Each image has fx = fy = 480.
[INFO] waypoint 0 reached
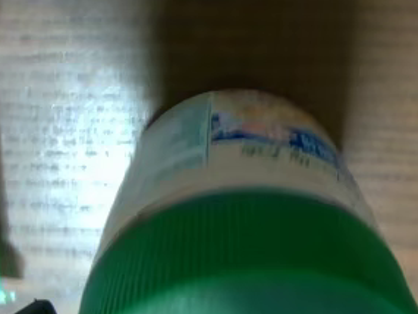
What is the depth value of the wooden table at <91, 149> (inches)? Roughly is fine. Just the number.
6

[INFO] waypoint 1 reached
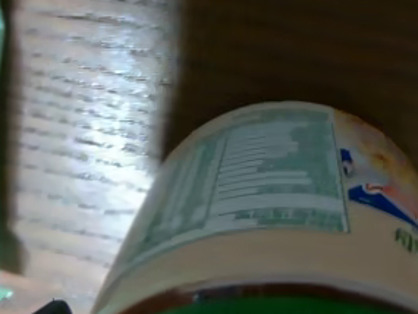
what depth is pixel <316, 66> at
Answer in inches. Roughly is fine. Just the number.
4

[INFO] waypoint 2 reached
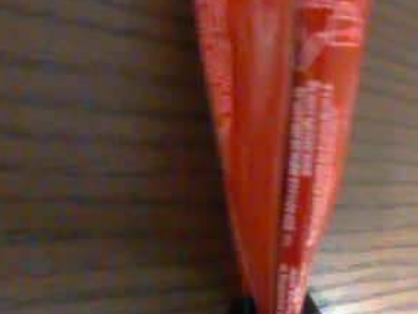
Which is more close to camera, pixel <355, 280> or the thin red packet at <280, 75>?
thin red packet at <280, 75>

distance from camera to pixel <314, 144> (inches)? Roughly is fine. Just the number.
3

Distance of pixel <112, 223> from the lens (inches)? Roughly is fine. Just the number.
3

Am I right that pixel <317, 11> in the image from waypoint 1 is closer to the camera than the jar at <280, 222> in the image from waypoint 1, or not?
no

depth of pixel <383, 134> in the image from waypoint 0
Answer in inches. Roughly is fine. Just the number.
6

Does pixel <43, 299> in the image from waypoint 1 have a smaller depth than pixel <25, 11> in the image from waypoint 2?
no

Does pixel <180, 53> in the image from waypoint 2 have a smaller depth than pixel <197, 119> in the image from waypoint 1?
yes

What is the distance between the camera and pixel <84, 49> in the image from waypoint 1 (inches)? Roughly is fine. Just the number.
4

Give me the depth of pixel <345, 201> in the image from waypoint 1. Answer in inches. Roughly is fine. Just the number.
3

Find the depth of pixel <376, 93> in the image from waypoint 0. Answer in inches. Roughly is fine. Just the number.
6

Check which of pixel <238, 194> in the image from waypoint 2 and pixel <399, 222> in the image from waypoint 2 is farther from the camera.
pixel <399, 222> in the image from waypoint 2

